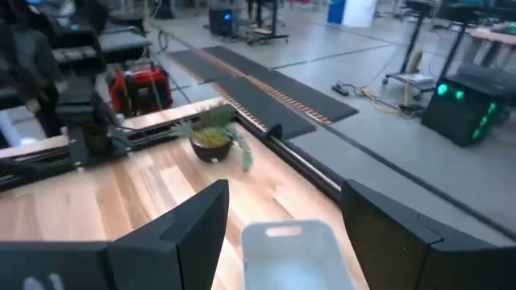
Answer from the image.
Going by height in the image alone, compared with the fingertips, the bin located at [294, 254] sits lower.
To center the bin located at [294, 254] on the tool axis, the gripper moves 4 cm right and 26 cm down.
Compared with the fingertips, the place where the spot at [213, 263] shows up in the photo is lower.
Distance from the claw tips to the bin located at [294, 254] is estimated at 35 cm.
